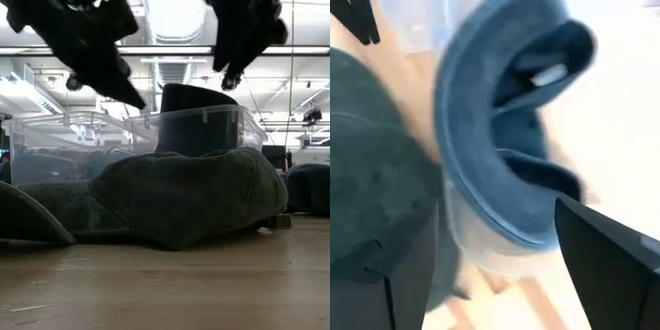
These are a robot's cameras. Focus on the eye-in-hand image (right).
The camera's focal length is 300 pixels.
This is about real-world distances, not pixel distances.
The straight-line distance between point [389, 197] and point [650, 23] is 0.36 m.
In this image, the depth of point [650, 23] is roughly 0.36 m.
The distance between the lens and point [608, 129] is 0.33 m.
